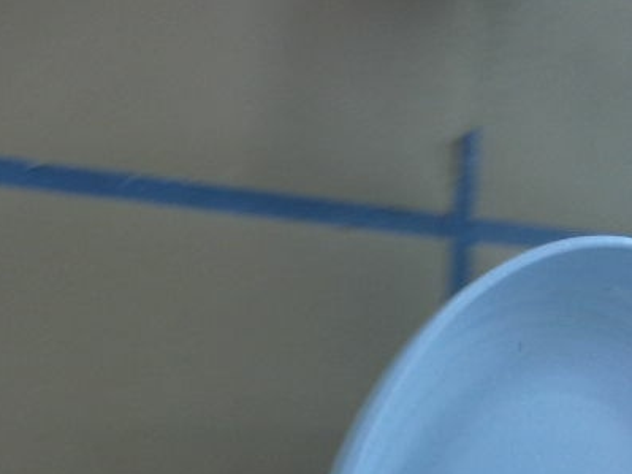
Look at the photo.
Say the depth of the spot at (x=230, y=306).
[1] 0.073 m
[2] 0.265 m
[3] 0.139 m
[4] 0.038 m
-> 2
Say the depth of the spot at (x=575, y=22).
[1] 0.338 m
[2] 0.608 m
-> 1
Say the depth of the spot at (x=65, y=137).
[1] 0.144 m
[2] 0.253 m
-> 2
Say the depth of the spot at (x=228, y=216).
[1] 0.270 m
[2] 0.553 m
[3] 0.132 m
[4] 1.135 m
-> 1
Say the depth of the spot at (x=108, y=38).
[1] 0.120 m
[2] 0.055 m
[3] 0.264 m
[4] 0.581 m
-> 3
